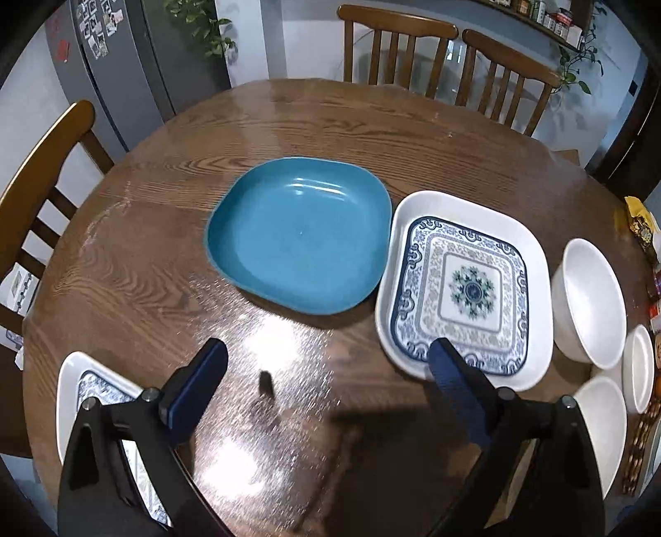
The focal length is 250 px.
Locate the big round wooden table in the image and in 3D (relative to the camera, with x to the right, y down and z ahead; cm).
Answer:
(288, 124), at (-5.2, -17.5, 26.7)

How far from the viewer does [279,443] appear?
123 millimetres

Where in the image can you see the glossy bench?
[264, 346]

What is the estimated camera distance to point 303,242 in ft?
0.61

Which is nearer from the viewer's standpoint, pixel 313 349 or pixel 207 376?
pixel 207 376

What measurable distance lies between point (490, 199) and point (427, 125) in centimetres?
13.5

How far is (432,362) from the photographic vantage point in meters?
0.10

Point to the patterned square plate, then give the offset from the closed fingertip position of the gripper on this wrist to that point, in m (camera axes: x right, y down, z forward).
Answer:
[467, 288], offset (0.100, -0.021, 0.038)

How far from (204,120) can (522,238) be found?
1.371 feet

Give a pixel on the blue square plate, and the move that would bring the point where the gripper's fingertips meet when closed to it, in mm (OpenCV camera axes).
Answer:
[299, 235], offset (-24, -61, 57)

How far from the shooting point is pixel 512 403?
59 mm

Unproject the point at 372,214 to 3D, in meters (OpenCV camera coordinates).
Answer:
(0.030, -0.042, 0.186)

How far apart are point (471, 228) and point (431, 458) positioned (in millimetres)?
182

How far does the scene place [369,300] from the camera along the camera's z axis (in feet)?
0.55

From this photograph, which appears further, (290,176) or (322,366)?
(290,176)

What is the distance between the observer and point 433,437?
0.405 feet

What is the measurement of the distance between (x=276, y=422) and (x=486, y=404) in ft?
0.38

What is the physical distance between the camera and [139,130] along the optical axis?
740 millimetres

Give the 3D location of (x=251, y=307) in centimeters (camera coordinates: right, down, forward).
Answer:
(-5.4, 2.5, 16.3)

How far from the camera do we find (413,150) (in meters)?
0.24

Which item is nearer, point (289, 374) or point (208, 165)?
point (289, 374)
